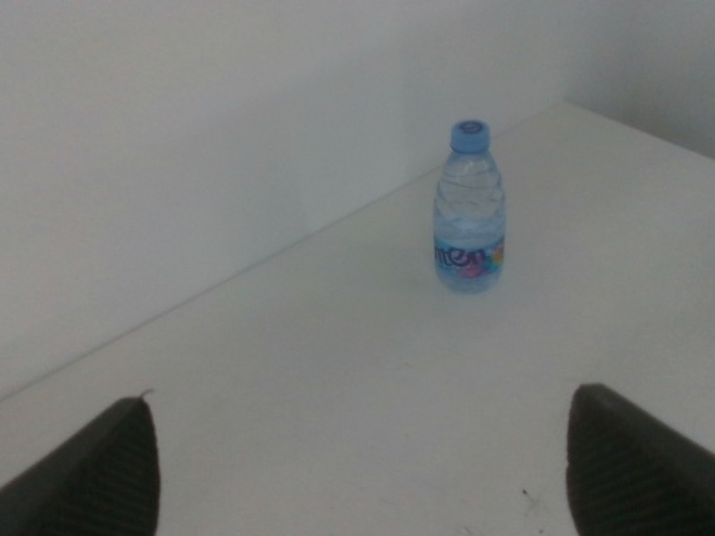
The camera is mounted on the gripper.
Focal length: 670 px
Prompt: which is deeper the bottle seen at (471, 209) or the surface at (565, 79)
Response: The surface at (565, 79) is the more distant one.

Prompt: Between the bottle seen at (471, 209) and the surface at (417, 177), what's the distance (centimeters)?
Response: It comes to 24.9 centimeters.

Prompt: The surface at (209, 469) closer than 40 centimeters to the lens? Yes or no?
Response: no

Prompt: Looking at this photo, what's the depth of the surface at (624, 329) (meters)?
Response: The surface at (624, 329) sits about 0.595 meters away.

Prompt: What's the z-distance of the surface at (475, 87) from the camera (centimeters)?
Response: The camera is 78.9 centimeters from the surface at (475, 87).

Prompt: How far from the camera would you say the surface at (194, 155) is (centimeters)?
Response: 61.0 centimeters.

